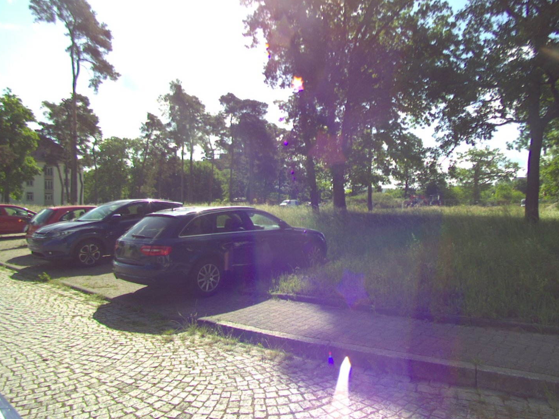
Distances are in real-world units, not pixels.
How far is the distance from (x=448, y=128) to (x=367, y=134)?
1646 centimetres

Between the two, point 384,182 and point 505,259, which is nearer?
point 505,259

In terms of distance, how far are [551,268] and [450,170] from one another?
580 inches

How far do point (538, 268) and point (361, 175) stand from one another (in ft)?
103

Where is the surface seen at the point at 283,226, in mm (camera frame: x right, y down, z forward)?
(91, 315, 7620)

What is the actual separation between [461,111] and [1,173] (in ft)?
240

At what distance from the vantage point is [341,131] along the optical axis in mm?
35603

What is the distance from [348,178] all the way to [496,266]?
104 feet

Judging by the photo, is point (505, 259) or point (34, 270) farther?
point (34, 270)

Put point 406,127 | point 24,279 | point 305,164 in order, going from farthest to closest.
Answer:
1. point 406,127
2. point 305,164
3. point 24,279

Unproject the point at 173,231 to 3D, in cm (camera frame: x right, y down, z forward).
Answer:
(-163, 32, 611)

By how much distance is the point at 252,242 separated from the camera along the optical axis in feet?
22.9

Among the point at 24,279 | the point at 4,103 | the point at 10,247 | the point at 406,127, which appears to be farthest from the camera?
the point at 4,103

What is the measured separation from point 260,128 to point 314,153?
1424 inches

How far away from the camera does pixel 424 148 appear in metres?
22.1

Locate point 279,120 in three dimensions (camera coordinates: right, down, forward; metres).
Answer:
(0.09, -8.35, 37.52)

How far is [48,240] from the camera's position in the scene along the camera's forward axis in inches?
361

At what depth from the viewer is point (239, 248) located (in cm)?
680

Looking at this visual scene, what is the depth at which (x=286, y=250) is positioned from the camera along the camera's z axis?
7.70 m

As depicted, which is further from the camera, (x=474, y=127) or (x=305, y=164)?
(x=305, y=164)

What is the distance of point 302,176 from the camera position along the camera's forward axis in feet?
92.8

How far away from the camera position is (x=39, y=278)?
26.7ft

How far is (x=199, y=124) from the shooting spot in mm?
65768
